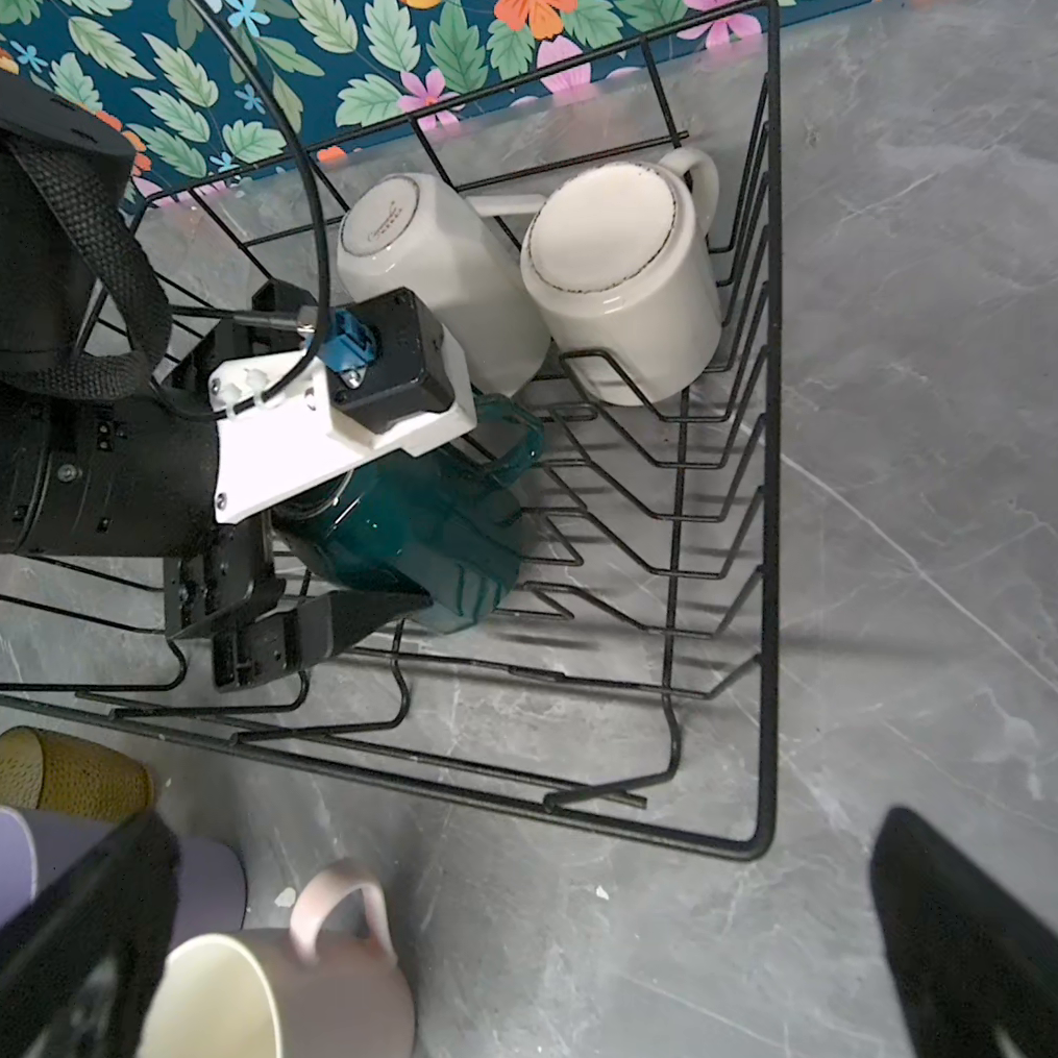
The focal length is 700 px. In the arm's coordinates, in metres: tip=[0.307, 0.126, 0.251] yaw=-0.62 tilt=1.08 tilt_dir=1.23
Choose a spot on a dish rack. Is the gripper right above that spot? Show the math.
Dish rack: pixel (590, 714)
Where the gripper would land: (782, 890)
Error right in the picture ≈ -0.075 m
Error up in the picture ≈ 0.068 m
Picture right, in the arm's axes = (cos(yaw), sin(yaw)) = (cos(-0.62), sin(-0.62)) = (0.814, -0.581)
Picture up, in the arm's axes = (-sin(yaw), cos(yaw)) = (0.581, 0.814)
Move = error right * picture right + error up * picture up = -0.075 * (0.814, -0.581) + 0.068 * (0.581, 0.814) = (-0.022, 0.099) m
Target = tip + move = (0.307, 0.126) + (-0.022, 0.099) = (0.285, 0.225) m
Distance to move = sqrt((-0.022)^2 + 0.099^2) = 0.101 m
Lined up (within 0.02 m)? 0.101 >= 0.02, so no
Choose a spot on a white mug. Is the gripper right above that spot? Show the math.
White mug: pixel (417, 241)
Where the gripper would land: (782, 890)
Error right in the picture ≈ -0.092 m
Error up in the picture ≈ 0.237 m
Picture right, in the arm's axes = (cos(yaw), sin(yaw)) = (cos(-0.62), sin(-0.62)) = (0.814, -0.581)
Picture up, in the arm's axes = (-sin(yaw), cos(yaw)) = (0.581, 0.814)
Move = error right * picture right + error up * picture up = -0.092 * (0.814, -0.581) + 0.237 * (0.581, 0.814) = (0.063, 0.246) m
Target = tip + move = (0.307, 0.126) + (0.063, 0.246) = (0.370, 0.372) m
Distance to move = sqrt(0.063^2 + 0.246^2) = 0.254 m
Lined up (within 0.02 m)? 0.254 >= 0.02, so no
